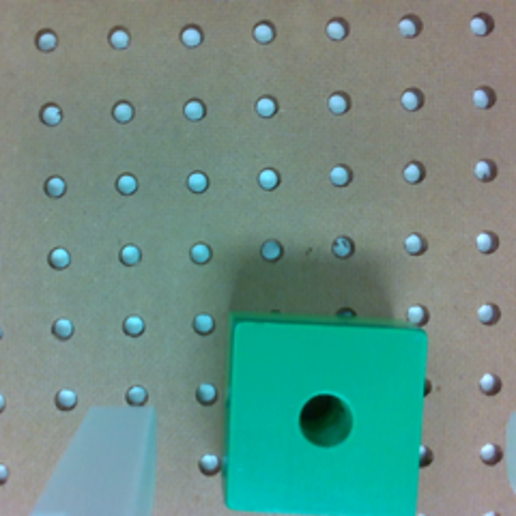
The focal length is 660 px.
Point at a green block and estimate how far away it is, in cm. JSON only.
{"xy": [323, 405], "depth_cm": 23.0}
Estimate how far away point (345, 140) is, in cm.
23.2
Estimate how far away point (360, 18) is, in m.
0.23
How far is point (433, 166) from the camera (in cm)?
23.3
